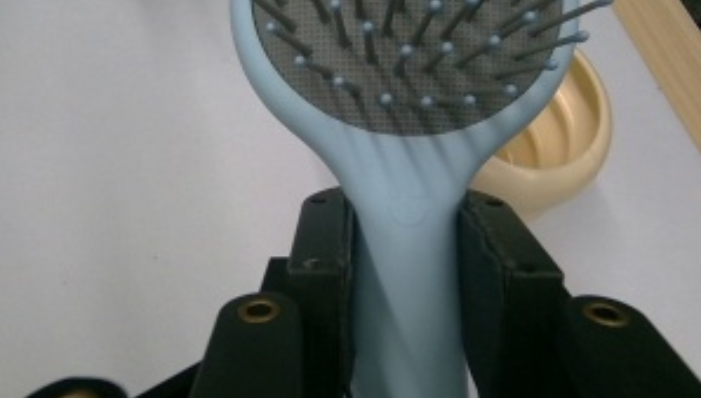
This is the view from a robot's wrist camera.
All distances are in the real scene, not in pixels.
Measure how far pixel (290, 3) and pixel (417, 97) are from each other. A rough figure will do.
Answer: 1 inch
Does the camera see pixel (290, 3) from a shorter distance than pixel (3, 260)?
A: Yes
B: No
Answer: A: Yes
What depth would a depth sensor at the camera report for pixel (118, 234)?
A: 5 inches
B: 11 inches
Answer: B: 11 inches
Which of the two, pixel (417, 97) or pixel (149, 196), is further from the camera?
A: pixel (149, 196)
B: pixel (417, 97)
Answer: A: pixel (149, 196)
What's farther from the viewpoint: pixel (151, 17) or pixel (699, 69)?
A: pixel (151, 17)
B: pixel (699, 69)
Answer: B: pixel (699, 69)
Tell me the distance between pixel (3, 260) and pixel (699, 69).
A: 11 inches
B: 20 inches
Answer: B: 20 inches
